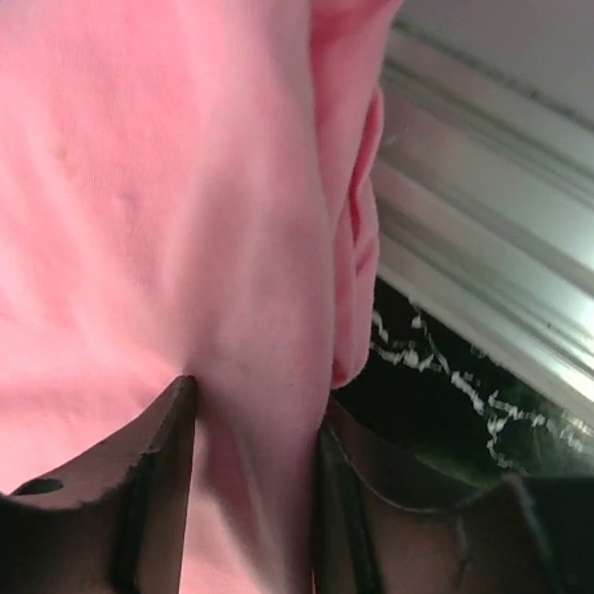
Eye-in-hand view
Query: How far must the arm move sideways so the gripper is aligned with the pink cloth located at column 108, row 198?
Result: For the pink cloth located at column 108, row 198: 1.4 inches left.
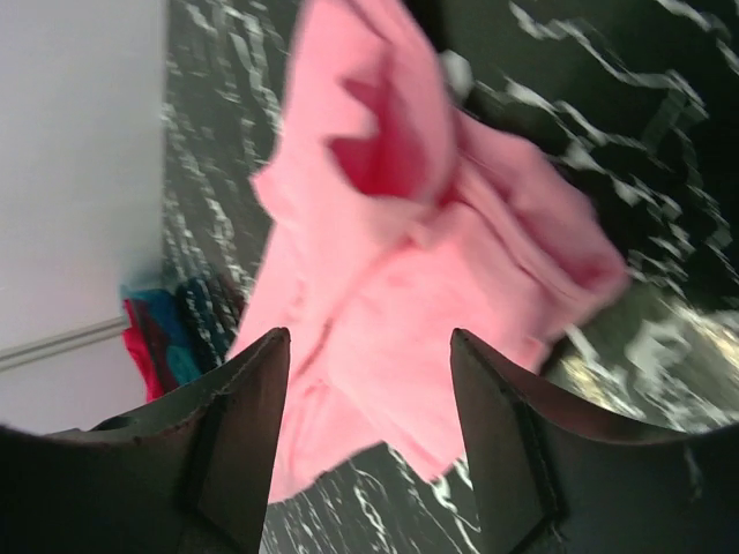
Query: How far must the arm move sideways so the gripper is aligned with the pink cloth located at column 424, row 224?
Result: For the pink cloth located at column 424, row 224: 0.9 inches right.
